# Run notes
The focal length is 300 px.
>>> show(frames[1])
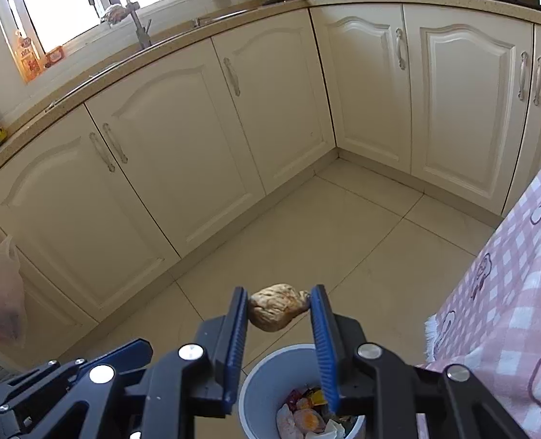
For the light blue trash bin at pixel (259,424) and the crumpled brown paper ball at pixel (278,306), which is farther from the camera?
The light blue trash bin sits farther back.
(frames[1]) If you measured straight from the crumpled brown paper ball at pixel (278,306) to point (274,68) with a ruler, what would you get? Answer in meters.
That's roughly 1.045 m.
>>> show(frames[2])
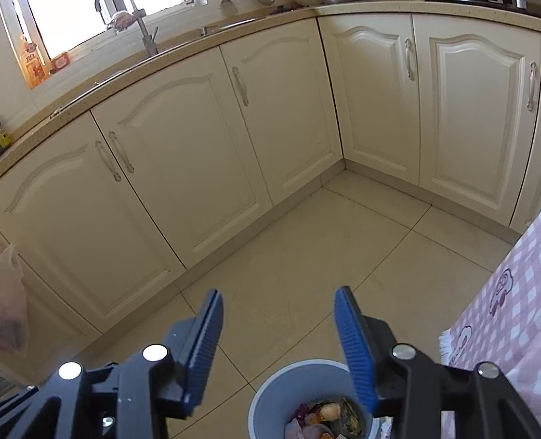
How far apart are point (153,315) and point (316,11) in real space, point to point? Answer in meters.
They're about 1.342 m apart.
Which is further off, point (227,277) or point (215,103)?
Point (227,277).
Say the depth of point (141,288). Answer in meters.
It's roughly 0.999 m from the lens.
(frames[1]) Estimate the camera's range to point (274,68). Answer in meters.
Around 0.983 m.
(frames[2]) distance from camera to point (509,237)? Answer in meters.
About 0.827 m from the camera.
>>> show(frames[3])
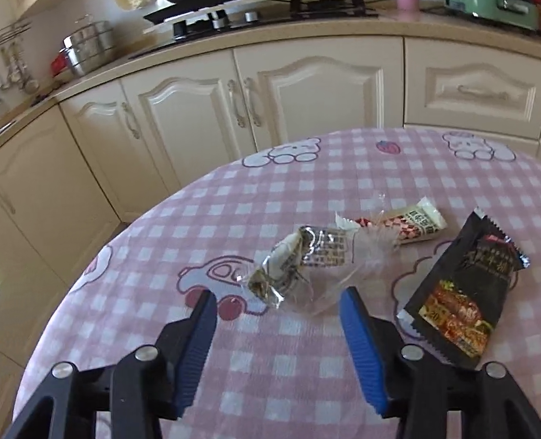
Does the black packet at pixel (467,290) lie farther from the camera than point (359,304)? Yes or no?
yes
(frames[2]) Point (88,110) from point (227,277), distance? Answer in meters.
approx 0.770 m
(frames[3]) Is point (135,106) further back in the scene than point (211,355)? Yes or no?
yes
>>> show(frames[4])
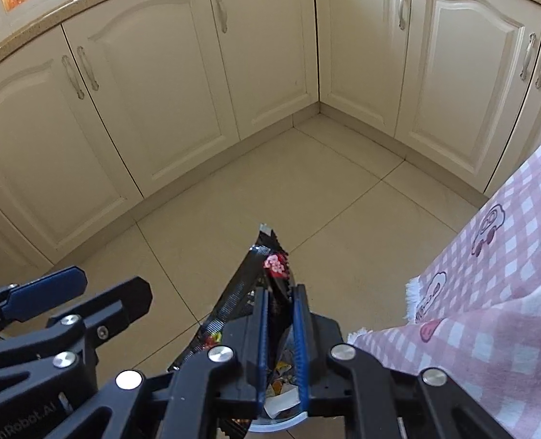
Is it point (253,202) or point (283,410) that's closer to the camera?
Point (283,410) is nearer.
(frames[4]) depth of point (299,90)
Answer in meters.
Its depth is about 1.181 m.
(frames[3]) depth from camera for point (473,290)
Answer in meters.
It's about 0.134 m away.
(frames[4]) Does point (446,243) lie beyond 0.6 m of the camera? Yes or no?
yes
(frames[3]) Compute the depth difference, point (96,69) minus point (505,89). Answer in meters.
The gap is 0.643 m.
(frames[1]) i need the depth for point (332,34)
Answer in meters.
Point (332,34) sits about 0.958 m away.
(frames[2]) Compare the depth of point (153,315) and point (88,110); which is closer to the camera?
Point (88,110) is nearer the lens.
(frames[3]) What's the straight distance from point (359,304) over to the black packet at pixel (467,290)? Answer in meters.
Around 0.082 m.
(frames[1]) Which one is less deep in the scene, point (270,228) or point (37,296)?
It's point (37,296).
